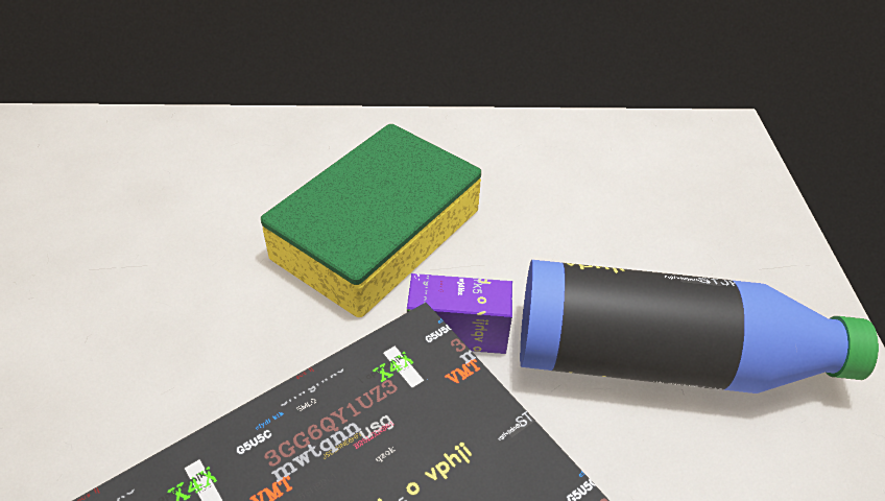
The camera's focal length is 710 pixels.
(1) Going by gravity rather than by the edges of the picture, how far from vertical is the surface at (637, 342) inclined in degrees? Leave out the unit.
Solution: 34
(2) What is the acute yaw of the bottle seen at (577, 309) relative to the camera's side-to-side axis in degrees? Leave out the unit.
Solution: 7
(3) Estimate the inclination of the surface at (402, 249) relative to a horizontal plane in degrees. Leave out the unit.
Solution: 89
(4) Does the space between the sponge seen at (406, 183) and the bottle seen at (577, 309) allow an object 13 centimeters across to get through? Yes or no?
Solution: No.
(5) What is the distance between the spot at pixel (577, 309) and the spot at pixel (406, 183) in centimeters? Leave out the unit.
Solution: 13
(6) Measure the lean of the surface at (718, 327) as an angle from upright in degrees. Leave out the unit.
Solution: 57
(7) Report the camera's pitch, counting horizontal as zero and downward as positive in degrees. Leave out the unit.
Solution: 47
